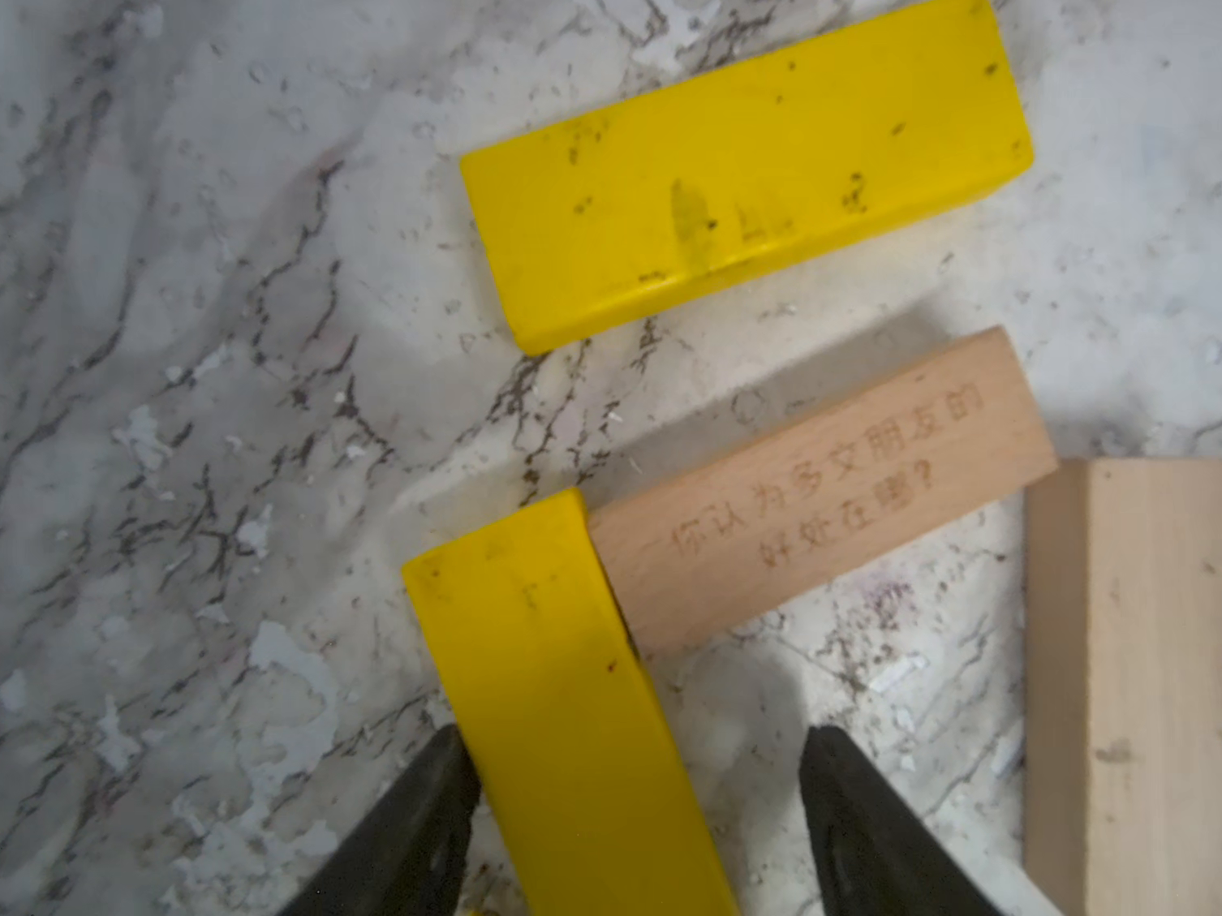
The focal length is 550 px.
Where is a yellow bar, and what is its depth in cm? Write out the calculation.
Pixel: (673, 194)
Opposite edges: (489, 258), (1012, 79)
Apparent span = √((1012 − 489)² + (258 − 79)²) = 553 px
True span ≈ 8.9 cm
Depth = focal length × true span ÷ apparent span = 550 × 8.9 ÷ 553 = 8.9 cm
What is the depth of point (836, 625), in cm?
10.4
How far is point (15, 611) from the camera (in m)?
0.100
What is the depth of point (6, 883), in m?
0.100
